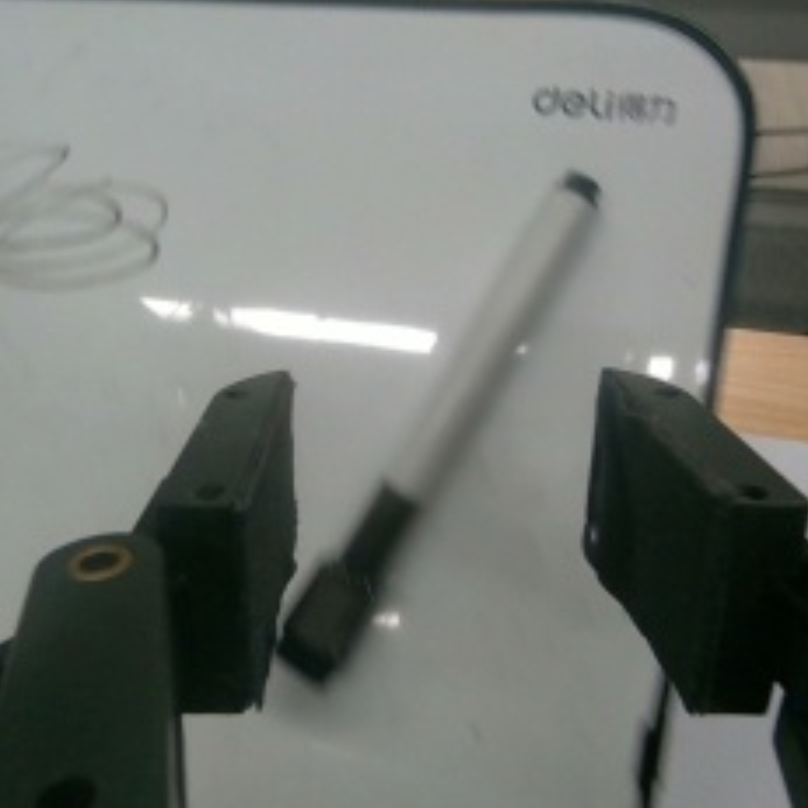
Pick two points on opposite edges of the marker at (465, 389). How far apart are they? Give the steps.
Real size ≈ 12.3 cm
Endpoints: (298, 669), (591, 180)
Apparent size = sqrt((591 - 298)^2 + (669 - 180)^2) = 570 px
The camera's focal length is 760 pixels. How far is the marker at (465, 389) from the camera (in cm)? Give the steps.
Distance = focal length * real size / apparent size = 760 * 12.3 / 570 = 16.4 cm
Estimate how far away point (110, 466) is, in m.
0.184
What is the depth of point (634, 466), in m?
0.089
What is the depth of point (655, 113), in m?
0.161
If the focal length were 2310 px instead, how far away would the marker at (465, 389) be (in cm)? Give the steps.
Distance = focal length * real size / apparent size = 2310 * 12.3 / 570 = 49.8 cm
